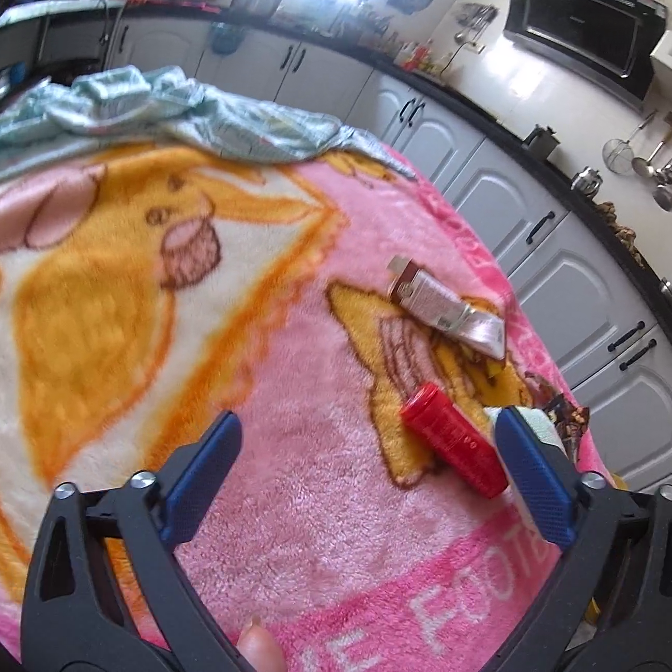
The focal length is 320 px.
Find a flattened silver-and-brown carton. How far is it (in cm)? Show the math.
Location: (442, 305)
Endpoints: (434, 330), (457, 295)
Apparent size = √((457 − 434)² + (330 − 295)²) = 42 px
Physical size ≈ 3.6 cm
Distance from the camera = focal length × physical size ÷ apparent size = 320 × 3.6 ÷ 42 = 27.4 cm
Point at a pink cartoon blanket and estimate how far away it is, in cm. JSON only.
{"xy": [303, 517], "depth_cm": 13.8}
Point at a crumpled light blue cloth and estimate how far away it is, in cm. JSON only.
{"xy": [158, 114], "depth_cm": 25.0}
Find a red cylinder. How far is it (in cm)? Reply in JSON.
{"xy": [450, 440], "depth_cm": 18.8}
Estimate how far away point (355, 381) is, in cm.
20.7
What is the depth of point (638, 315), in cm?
59.1
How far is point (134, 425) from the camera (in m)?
0.12
